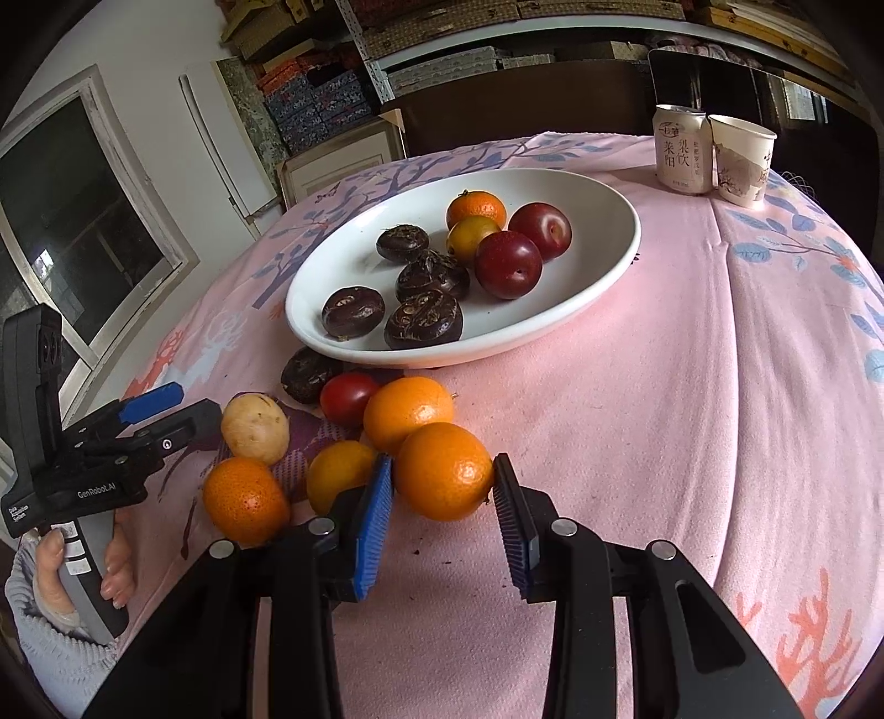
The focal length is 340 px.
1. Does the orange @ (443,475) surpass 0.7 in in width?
yes
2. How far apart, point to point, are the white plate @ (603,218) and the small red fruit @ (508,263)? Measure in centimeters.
about 10.2 cm
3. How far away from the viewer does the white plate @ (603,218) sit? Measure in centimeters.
about 20.6 cm
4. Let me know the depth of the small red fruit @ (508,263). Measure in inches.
about 6.8 in
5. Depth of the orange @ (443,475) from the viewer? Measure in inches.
about 4.2 in
